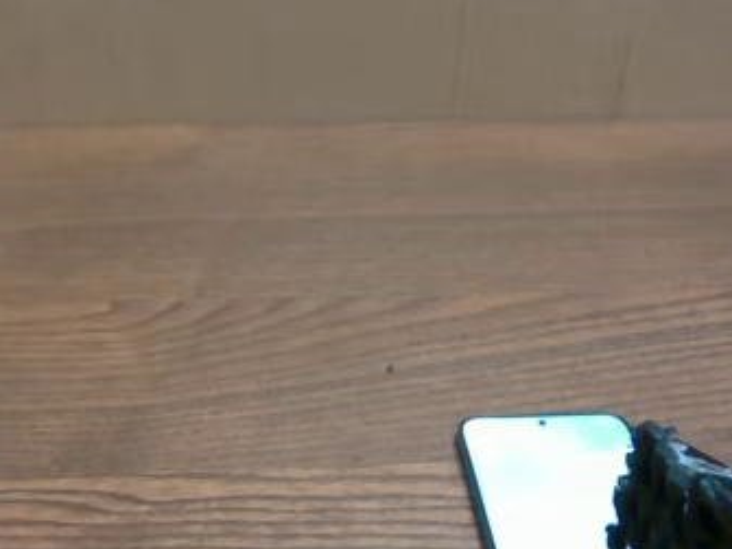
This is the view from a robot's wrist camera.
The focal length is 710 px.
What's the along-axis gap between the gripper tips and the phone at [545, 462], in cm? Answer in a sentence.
The fingertips would draw even with the phone at [545, 462] after a forward move of 14.8 cm.
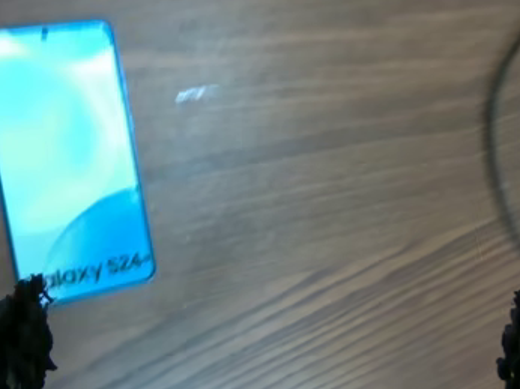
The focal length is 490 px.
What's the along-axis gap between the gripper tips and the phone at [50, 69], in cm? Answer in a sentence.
The fingertips would draw even with the phone at [50, 69] after a forward move of 19.8 cm.
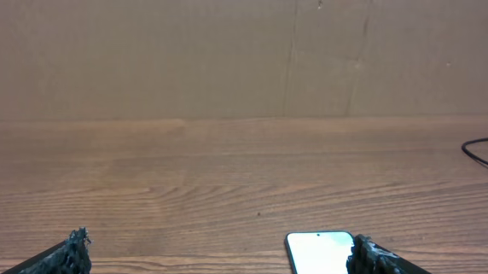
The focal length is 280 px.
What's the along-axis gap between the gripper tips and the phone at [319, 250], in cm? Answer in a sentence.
The fingertips would draw even with the phone at [319, 250] after a forward move of 14.8 cm.
